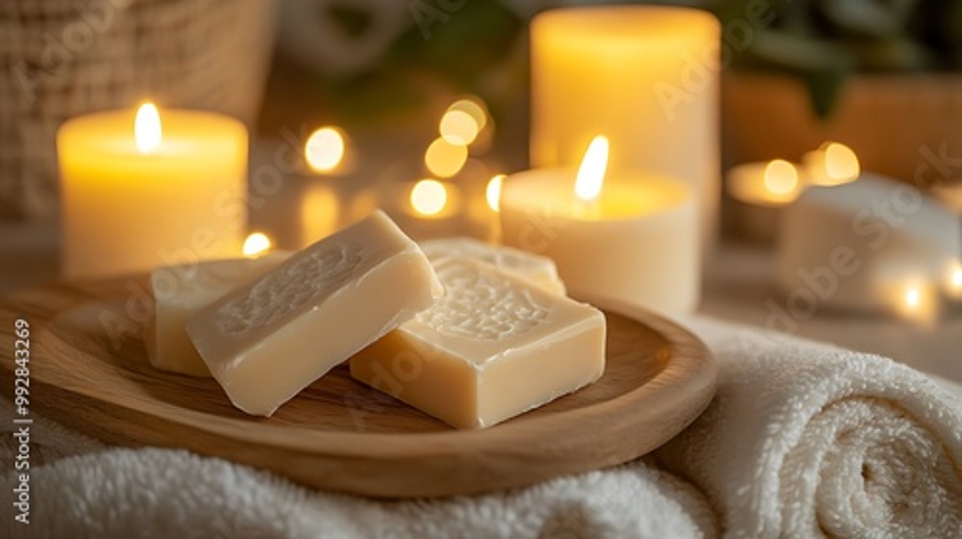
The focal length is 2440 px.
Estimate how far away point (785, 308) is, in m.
0.991
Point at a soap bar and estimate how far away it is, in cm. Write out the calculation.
Pixel: (312, 312)
Edge pixels: (212, 372), (420, 249)
Apparent size = sqrt((420 - 212)^2 + (372 - 249)^2) = 242 px
Real size ≈ 7.4 cm
Depth = focal length * real size / apparent size = 2440 * 7.4 / 242 = 74.6 cm
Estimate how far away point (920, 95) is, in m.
1.083
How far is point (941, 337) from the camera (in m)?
0.953
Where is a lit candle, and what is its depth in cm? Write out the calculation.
Pixel: (630, 93)
Edge pixels: (531, 22), (718, 160)
Apparent size = sqrt((718 - 531)^2 + (160 - 22)^2) = 232 px
Real size ≈ 9.7 cm
Depth = focal length * real size / apparent size = 2440 * 9.7 / 232 = 102.0 cm
